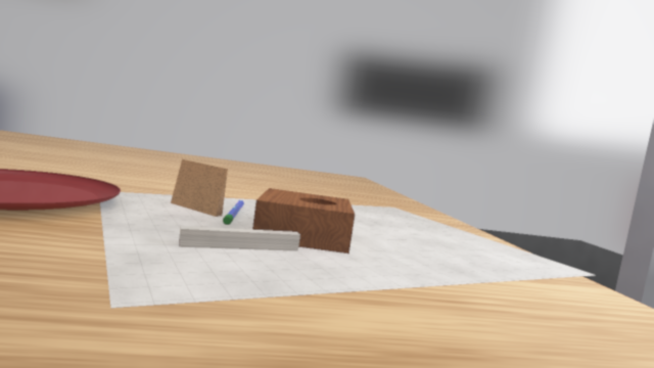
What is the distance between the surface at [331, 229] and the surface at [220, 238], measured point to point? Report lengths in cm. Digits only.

10.4

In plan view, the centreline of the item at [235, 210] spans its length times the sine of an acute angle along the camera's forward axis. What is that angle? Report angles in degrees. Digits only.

86

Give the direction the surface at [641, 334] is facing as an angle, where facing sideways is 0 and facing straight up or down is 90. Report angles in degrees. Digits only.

90

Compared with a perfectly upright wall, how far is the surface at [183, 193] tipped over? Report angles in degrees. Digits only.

11

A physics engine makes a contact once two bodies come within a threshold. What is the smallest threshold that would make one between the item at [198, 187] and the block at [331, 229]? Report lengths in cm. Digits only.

4.9

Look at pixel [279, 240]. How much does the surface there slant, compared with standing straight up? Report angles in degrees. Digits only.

0

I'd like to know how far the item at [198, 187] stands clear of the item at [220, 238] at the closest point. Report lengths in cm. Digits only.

11.6

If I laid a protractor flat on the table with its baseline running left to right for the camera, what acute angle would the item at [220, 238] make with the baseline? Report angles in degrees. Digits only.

21

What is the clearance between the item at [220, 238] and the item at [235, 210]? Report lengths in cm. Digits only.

7.6

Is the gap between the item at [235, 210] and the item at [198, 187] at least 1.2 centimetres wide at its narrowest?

No.

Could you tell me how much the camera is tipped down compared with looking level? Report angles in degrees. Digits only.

6

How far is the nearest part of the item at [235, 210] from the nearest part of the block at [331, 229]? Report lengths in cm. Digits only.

2.9

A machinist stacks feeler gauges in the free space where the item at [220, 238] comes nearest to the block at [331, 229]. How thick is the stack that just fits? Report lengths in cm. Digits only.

0.5

